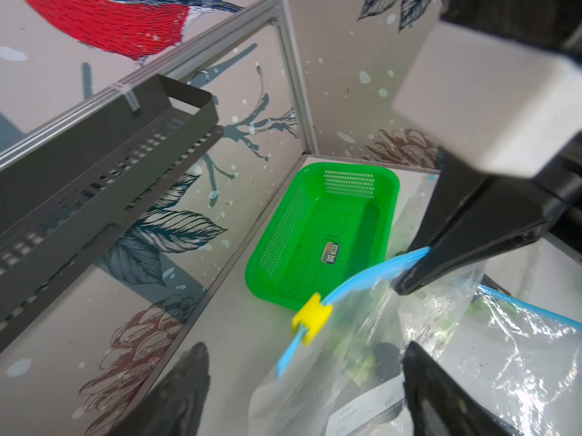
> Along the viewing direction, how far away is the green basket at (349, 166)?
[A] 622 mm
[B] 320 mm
A
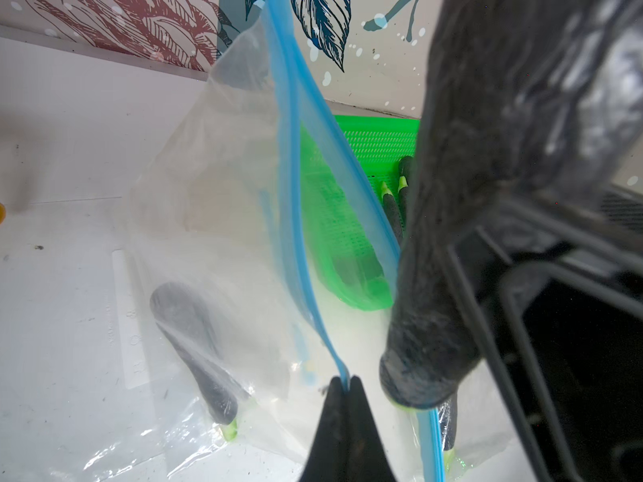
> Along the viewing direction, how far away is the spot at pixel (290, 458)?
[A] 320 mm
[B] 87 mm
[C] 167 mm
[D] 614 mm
A
